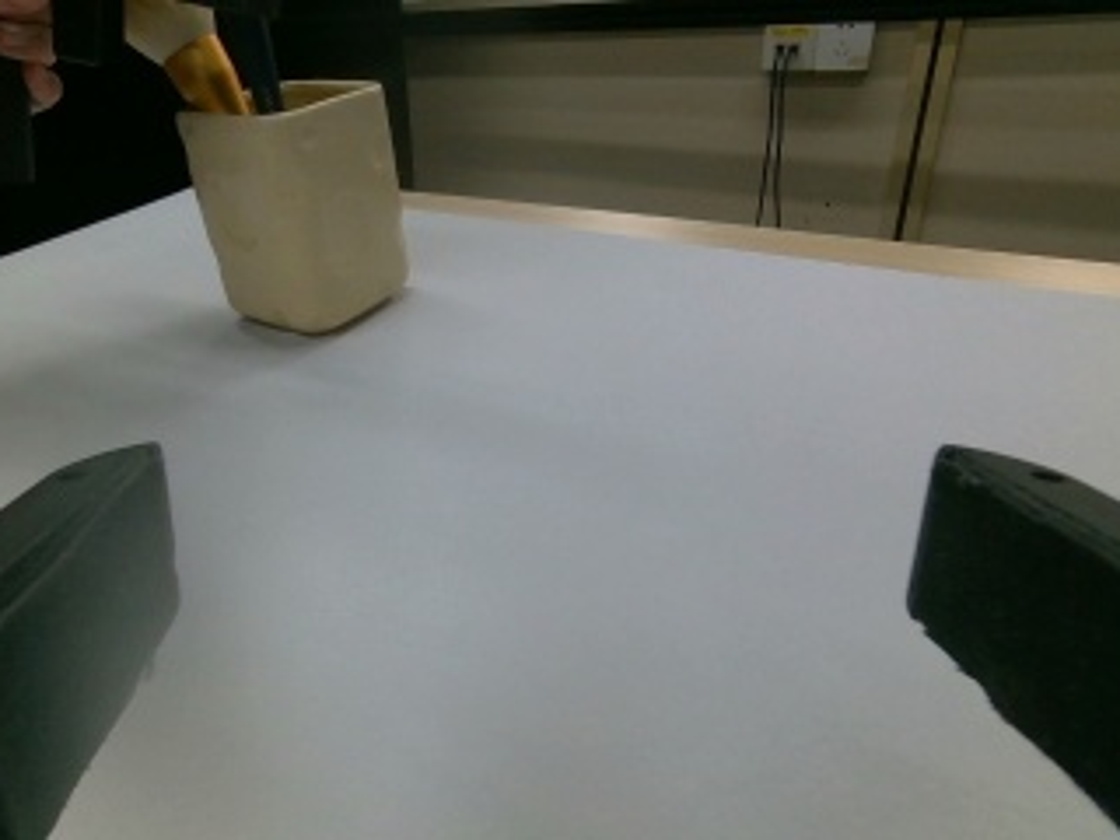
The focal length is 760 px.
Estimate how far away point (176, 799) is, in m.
0.176
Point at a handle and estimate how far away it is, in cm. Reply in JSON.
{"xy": [208, 71], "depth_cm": 34.9}
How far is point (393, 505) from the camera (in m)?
0.263
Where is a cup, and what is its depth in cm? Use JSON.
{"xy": [295, 197], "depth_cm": 34.4}
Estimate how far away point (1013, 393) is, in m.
0.280
